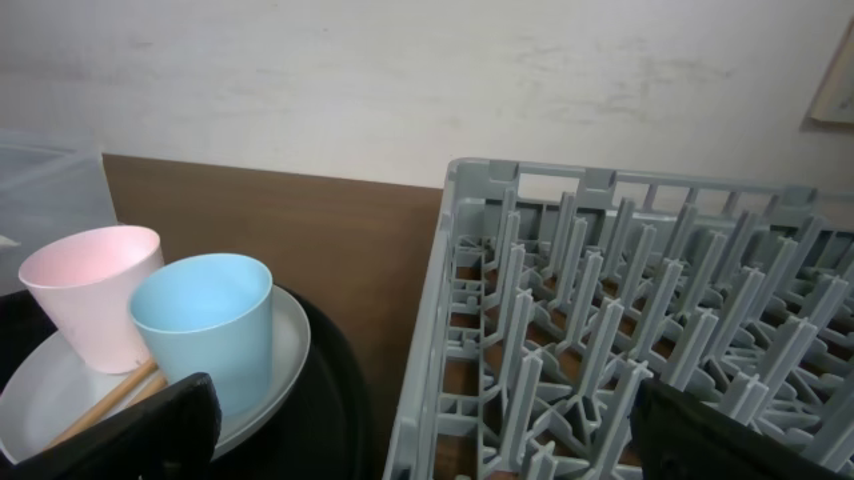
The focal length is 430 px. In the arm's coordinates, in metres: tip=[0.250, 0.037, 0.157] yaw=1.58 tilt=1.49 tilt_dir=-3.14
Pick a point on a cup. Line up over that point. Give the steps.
Cup: pixel (203, 302)
Where the gripper would land: below the image
Gap right in the image: about -0.143 m
Gap up in the image: about 0.161 m
Image right, in the arm's axes = (cos(yaw), sin(yaw)) = (cos(1.58), sin(1.58)) = (-0.009, 1.000)
Image up, in the arm's axes = (-sin(yaw), cos(yaw)) = (-1.000, -0.009)
Move = gap right * image right + gap up * image up = -0.143 * (-0.009, 1.000) + 0.161 * (-1.000, -0.009) = (-0.160, -0.144) m
New position = tip + move = (0.250, 0.037) + (-0.160, -0.144) = (0.090, -0.107) m
Length of the move = sqrt((-0.160)^2 + (-0.144)^2) = 0.215 m
Lined up before moving (within 0.02 m)? 0.215 >= 0.02, so no
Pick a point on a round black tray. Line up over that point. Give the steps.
Round black tray: pixel (310, 444)
Where the gripper would land: below the image
Gap right in the image: about -0.064 m
Gap up in the image: about 0.102 m
Image right, in the arm's axes = (cos(yaw), sin(yaw)) = (cos(1.58), sin(1.58)) = (-0.009, 1.000)
Image up, in the arm's axes = (-sin(yaw), cos(yaw)) = (-1.000, -0.009)
Move = gap right * image right + gap up * image up = -0.064 * (-0.009, 1.000) + 0.102 * (-1.000, -0.009) = (-0.101, -0.065) m
New position = tip + move = (0.250, 0.037) + (-0.101, -0.065) = (0.149, -0.028) m
Length of the move = sqrt((-0.101)^2 + (-0.065)^2) = 0.120 m
Lined up before moving (within 0.02 m)? 0.120 >= 0.02, so no
